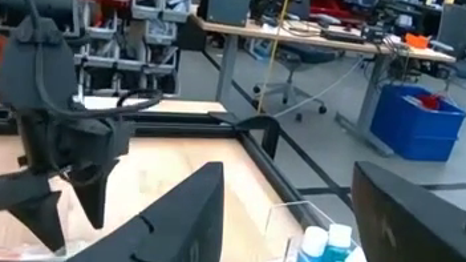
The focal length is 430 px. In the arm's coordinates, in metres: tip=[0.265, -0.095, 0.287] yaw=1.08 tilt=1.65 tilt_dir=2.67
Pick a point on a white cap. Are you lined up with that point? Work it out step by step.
White cap: pixel (313, 244)
Spot straight below the gripper: below the image
Offset right in the image: about 0.090 m
Offset up in the image: about 0.268 m
Image right, in the arm's axes = (cos(yaw), sin(yaw)) = (cos(1.08), sin(1.08)) = (0.471, 0.882)
Image up, in the arm's axes = (-sin(yaw), cos(yaw)) = (-0.882, 0.471)
Move = offset right * image right + offset up * image up = 0.090 * (0.471, 0.882) + 0.268 * (-0.882, 0.471) = (-0.194, 0.206) m
Goal = tip + move = (0.265, -0.095) + (-0.194, 0.206) = (0.071, 0.111) m
Distance to move = sqrt((-0.194)^2 + 0.206^2) = 0.283 m
Lined up (within 0.02 m)? 0.283 >= 0.02, so no
